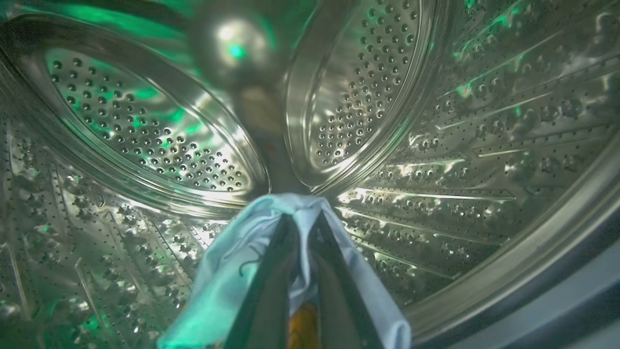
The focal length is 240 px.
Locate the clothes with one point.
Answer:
[227, 272]

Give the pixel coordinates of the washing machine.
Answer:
[436, 145]

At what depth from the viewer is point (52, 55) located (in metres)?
0.23

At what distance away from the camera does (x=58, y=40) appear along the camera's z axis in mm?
227
